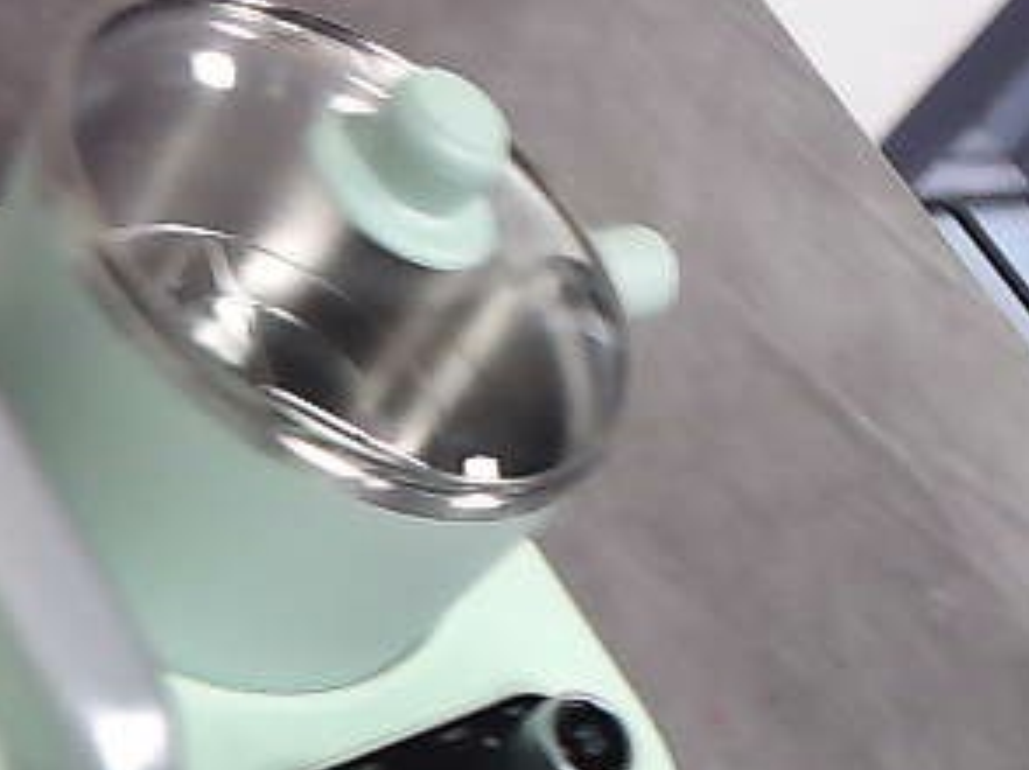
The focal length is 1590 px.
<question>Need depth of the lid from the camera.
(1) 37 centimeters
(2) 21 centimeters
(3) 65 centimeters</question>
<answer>1</answer>
